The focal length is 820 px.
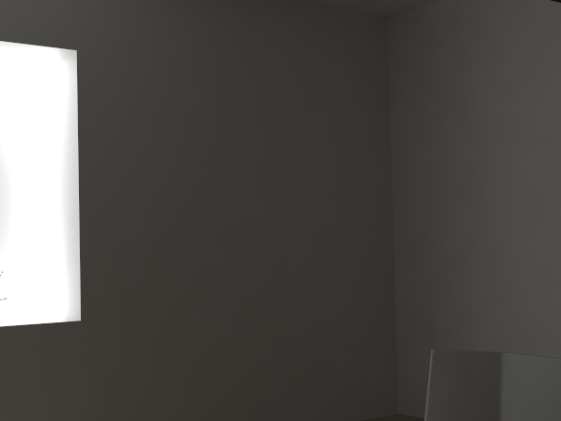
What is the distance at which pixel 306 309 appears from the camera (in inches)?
180

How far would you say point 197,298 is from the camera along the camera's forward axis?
4.14 m

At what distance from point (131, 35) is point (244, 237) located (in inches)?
46.4

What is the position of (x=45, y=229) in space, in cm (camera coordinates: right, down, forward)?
(-119, 9, 410)

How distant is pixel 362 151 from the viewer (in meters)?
4.87

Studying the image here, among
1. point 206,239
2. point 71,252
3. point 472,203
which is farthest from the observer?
point 472,203

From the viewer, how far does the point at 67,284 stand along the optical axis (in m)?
3.89

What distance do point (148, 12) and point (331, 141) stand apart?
4.25ft

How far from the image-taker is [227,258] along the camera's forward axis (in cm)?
426

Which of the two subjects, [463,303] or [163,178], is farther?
[463,303]

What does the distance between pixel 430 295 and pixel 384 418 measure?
2.51 feet

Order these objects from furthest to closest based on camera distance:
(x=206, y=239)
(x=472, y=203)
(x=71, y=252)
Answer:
1. (x=472, y=203)
2. (x=206, y=239)
3. (x=71, y=252)

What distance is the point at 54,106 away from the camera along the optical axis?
4162 mm

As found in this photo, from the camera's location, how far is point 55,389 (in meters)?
3.67

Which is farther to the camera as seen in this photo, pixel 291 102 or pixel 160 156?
pixel 291 102

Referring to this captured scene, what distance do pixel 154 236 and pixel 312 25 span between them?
5.14 feet

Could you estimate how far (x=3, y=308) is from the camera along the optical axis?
3.96 meters

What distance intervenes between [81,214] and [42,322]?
525 millimetres

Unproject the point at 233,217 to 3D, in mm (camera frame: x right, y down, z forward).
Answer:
(-246, 39, 4298)

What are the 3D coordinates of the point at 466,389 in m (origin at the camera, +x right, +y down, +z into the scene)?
(0.47, 0.45, 2.10)

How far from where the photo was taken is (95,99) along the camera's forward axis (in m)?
3.86

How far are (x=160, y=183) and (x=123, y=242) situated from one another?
351mm

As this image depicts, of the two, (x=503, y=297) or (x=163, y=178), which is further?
(x=503, y=297)
